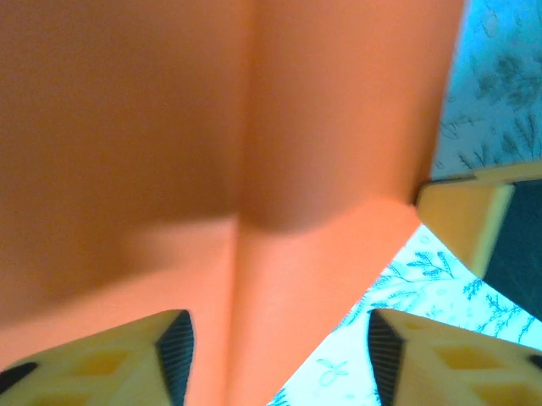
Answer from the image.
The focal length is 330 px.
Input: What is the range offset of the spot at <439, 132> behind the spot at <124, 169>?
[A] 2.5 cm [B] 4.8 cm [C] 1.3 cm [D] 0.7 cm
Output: B
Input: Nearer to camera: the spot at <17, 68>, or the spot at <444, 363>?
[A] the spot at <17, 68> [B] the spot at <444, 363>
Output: B
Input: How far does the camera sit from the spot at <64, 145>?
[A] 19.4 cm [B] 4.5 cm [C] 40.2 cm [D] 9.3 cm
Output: D
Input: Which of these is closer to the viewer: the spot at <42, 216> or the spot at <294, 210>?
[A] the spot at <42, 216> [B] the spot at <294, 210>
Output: A
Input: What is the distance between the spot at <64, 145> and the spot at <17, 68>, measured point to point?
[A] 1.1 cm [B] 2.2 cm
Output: B
